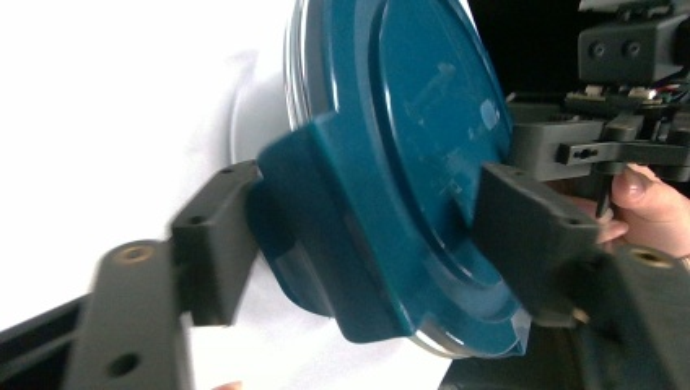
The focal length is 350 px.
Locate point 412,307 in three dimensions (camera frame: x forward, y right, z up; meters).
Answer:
(0.070, 0.014, -0.023)

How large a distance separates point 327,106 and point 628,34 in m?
0.206

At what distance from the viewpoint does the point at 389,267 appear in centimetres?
6.8

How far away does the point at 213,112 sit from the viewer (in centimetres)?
13.1

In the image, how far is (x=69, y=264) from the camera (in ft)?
0.287

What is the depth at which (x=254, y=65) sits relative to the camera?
15.2 centimetres

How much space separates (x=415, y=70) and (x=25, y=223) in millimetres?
101

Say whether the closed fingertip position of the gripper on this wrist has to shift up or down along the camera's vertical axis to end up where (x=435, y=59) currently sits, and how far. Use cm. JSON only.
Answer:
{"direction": "up", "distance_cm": 4.5}

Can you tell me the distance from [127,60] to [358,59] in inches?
3.27

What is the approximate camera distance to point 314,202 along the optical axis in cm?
6.2

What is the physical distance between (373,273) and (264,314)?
0.245 ft

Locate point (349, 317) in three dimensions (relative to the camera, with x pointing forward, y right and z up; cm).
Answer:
(7.1, 0.1, -2.5)

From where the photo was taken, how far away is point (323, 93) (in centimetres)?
6.4

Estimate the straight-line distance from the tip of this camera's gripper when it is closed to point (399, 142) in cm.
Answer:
4.3

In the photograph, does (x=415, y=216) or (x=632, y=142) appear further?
(x=632, y=142)

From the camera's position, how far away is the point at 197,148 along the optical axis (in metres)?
0.122

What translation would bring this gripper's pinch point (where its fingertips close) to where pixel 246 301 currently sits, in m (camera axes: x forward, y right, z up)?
(0.010, -0.044, -0.031)

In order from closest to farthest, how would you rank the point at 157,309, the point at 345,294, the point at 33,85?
the point at 157,309
the point at 345,294
the point at 33,85

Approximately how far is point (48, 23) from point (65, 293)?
7.4cm

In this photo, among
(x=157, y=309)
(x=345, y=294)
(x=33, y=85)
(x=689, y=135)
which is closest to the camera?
(x=157, y=309)

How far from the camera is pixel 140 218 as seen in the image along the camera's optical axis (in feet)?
0.337

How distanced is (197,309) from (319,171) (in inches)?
1.30

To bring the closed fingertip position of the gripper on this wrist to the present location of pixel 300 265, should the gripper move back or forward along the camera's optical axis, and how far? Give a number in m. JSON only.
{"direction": "back", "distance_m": 0.034}

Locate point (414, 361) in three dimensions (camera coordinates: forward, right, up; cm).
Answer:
(18.6, 3.8, -8.9)

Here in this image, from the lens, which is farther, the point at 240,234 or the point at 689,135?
the point at 689,135

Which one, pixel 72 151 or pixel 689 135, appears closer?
pixel 72 151

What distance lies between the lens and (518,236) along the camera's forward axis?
0.071 m
